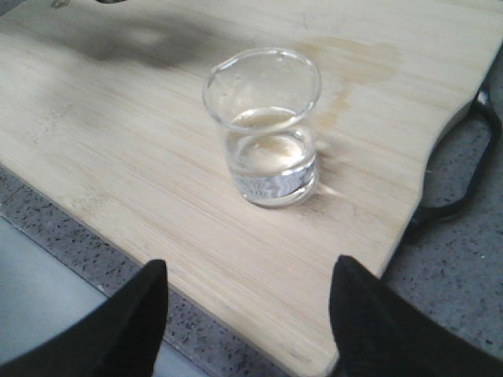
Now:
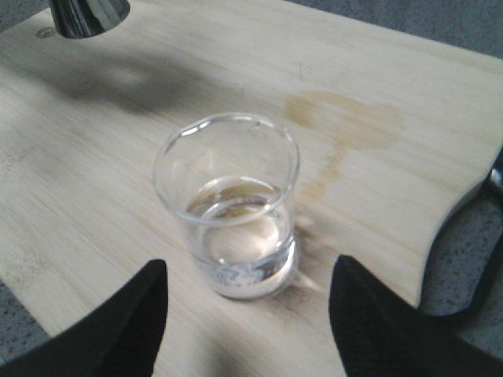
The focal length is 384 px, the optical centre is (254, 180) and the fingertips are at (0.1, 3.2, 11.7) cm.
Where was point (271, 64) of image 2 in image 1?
[277, 15]
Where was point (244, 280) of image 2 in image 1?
[277, 189]
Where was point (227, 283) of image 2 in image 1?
[263, 193]
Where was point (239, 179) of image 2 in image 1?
[267, 108]
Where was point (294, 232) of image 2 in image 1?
[314, 151]
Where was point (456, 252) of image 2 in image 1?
[450, 162]
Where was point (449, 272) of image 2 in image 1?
[446, 178]
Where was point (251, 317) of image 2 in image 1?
[285, 219]
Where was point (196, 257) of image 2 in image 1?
[236, 171]
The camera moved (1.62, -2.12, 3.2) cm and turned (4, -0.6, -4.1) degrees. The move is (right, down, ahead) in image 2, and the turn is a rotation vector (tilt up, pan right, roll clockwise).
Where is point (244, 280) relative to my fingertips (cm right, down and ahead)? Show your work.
In image 1: (277, 189)
Lens distortion: small
With the camera's turn undone = (277, 189) rotated by (-4, 0.6, 4.1) degrees = (279, 218)
Disparity in y = 218 − 280 = -62 px
Pixels from centre = 218 − 180 = 38 px
Depth = (focal length × move down − pixels from centre × move ahead) / disparity = (384 × (-2.12) − 38 × 3.2) / (-62) = (-814.08 − 121.6) / (-62) = -935.68 / (-62) = 15.1 cm
Right of the camera = (x − centre x) × depth / focal length = (244 − 254) × 15.1 / 384 = -0.4 cm
Down from the camera = (y − centre y) × depth / focal length = (280 − 180) × 15.1 / 384 = 3.9 cm
From the fingertips = (right, down, depth) − fingertips = (-0.4, 3.9, 15.1) − (0.1, 3.2, 11.7) = (-0.5, 0.7, 3.4) cm
Would closing now pinch that exact spot? no
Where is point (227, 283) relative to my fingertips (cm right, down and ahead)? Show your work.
In image 1: (263, 193)
Lens distortion: small
With the camera's turn undone = (263, 193) rotated by (-4, 0.6, 4.1) degrees = (265, 221)
Disparity in y = 221 − 283 = -62 px
Pixels from centre = 221 − 180 = 41 px
Depth = (focal length × move down − pixels from centre × move ahead) / disparity = (384 × (-2.12) − 41 × 3.2) / (-62) = (-814.08 − 131.2) / (-62) = -945.28 / (-62) = 15.2 cm
Right of the camera = (x − centre x) × depth / focal length = (227 − 254) × 15.2 / 384 = -1.1 cm
Down from the camera = (y − centre y) × depth / focal length = (283 − 180) × 15.2 / 384 = 4.1 cm
From the fingertips = (right, down, depth) − fingertips = (-1.1, 4.1, 15.2) − (0.1, 3.2, 11.7) = (-1.2, 0.9, 3.5) cm
Would closing now pinch that exact spot? no
